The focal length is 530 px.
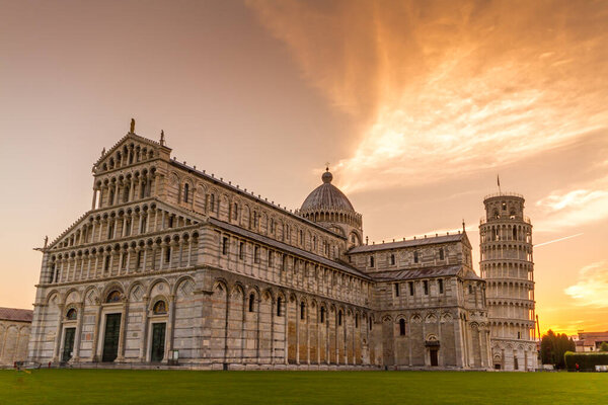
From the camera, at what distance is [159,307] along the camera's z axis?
147 ft

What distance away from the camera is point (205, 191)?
2125 inches

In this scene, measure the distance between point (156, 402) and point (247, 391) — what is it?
448cm

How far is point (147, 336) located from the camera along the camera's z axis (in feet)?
145

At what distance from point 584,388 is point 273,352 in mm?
30164

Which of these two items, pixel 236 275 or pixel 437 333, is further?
pixel 437 333

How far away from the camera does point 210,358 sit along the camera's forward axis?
40.8m

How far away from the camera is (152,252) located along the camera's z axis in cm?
4647

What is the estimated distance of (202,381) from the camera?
2384cm

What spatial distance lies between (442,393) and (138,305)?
33.9 meters

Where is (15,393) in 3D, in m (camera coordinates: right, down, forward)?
(-8.96, 5.93, 16.36)

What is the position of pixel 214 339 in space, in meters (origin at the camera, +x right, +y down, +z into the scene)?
(-7.10, 10.87, 41.69)

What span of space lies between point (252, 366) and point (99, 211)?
2134 centimetres

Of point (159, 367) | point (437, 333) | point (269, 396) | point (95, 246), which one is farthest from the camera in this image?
point (437, 333)

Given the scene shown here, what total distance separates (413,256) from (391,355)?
14.0 meters

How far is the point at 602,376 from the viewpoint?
1592 inches

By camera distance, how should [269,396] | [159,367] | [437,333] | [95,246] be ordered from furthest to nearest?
[437,333]
[95,246]
[159,367]
[269,396]

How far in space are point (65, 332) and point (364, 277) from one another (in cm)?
3584

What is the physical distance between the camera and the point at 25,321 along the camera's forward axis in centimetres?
6706

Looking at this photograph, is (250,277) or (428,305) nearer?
(250,277)

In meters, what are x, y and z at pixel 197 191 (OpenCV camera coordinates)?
(-10.70, -1.06, 52.69)

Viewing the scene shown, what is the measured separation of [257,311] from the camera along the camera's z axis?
47219 millimetres

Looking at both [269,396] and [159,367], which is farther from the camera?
[159,367]
